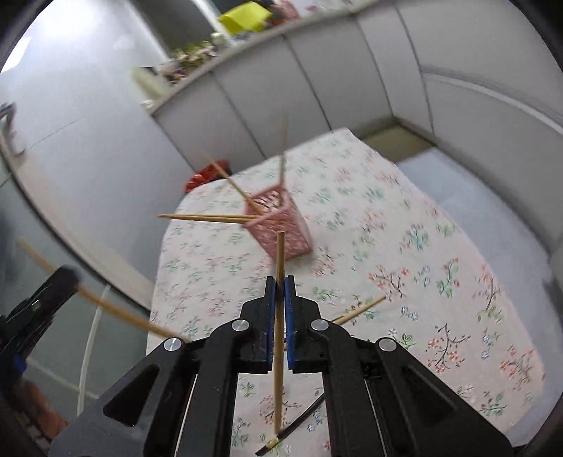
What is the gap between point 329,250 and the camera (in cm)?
32.8

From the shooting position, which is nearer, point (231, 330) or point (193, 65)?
point (231, 330)

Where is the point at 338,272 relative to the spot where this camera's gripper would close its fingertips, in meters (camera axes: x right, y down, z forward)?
(0.078, 0.023, 0.164)

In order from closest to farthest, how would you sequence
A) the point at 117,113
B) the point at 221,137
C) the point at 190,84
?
the point at 117,113
the point at 190,84
the point at 221,137

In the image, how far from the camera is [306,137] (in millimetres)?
1099

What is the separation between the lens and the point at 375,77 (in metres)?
0.871

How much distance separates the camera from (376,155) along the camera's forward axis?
1.423ft

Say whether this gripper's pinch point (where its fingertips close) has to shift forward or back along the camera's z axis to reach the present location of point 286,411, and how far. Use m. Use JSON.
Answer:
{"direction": "forward", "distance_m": 0.056}

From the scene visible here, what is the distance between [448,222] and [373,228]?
120 millimetres

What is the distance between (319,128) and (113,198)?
1.023m

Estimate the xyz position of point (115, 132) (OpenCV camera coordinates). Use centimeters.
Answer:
(-68.2, -40.2, 62.5)

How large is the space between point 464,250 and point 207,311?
0.419 meters

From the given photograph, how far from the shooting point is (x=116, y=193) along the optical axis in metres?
0.585

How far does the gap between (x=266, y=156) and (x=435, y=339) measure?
1142 mm

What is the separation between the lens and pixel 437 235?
0.797 feet

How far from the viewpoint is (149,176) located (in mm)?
776

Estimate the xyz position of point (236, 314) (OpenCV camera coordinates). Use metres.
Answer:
(-0.073, 0.135, 0.325)

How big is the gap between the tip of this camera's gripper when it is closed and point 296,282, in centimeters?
19.3

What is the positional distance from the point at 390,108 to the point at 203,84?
40.27 inches

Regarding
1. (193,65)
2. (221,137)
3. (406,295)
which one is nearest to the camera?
(406,295)

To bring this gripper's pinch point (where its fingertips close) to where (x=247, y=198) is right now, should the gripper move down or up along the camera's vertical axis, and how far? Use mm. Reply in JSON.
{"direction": "up", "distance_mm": 87}

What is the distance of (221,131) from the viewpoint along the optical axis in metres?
1.026

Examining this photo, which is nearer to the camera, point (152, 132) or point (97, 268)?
point (97, 268)

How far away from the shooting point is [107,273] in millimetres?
358

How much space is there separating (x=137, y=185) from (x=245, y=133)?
612mm

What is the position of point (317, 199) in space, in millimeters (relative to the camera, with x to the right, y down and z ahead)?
(71, -61, 426)

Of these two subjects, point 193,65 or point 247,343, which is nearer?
point 247,343
